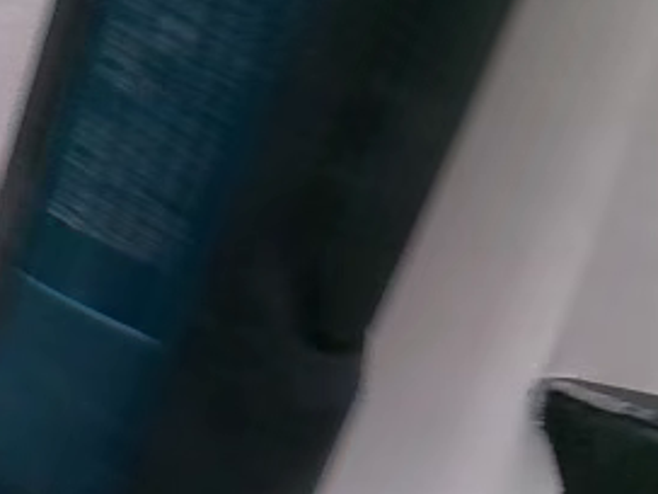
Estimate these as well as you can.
The range from the camera to the point at [223, 144] is 2.9 inches.
The range from the camera to the point at [347, 291] is 3.2 inches.
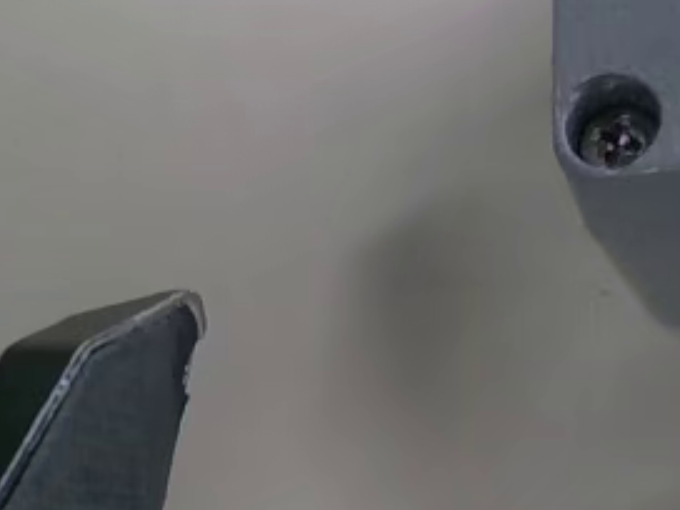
The range from the camera to the point at [521, 496] is 4.7 inches.
The range from the camera to the point at [631, 341] is 4.6 inches.
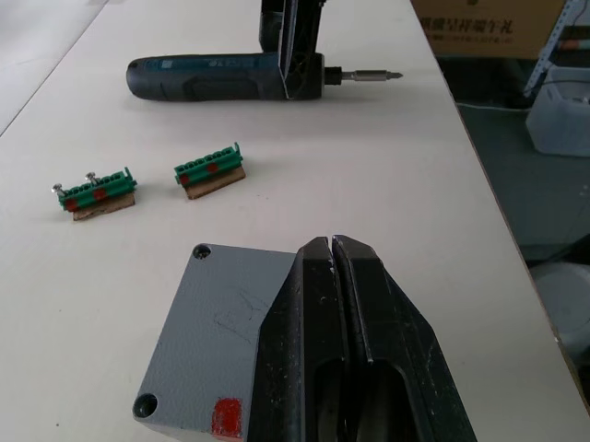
The range from the camera to the point at [572, 111] is 41.9 inches.
The range from the camera to the point at [143, 84] is 11.9 inches.
